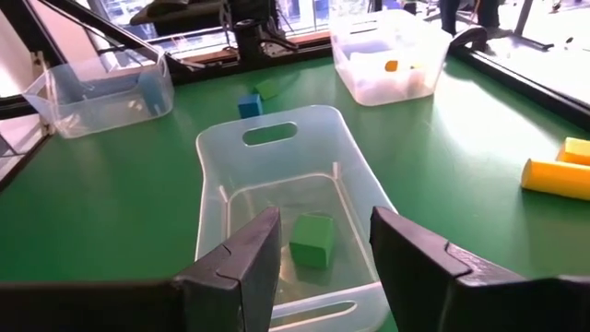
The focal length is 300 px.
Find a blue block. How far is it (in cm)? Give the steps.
Pixel: (249, 104)
Edges: (238, 108), (261, 104)
Size in pixels = √((261 − 238)² + (108 − 104)²) = 23 px
Physical size ≈ 3.4 cm
Distance = focal length × physical size ÷ size in pixels = 300 × 3.4 ÷ 23 = 44.3 cm
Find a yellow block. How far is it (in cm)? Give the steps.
Pixel: (558, 178)
Edges: (554, 193), (560, 162)
Size in pixels = √((560 − 554)² + (193 − 162)²) = 32 px
Physical size ≈ 2.9 cm
Distance = focal length × physical size ÷ size in pixels = 300 × 2.9 ÷ 32 = 27.2 cm
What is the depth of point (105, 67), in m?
0.559
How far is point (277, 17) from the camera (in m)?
0.615
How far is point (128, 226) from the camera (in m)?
0.316
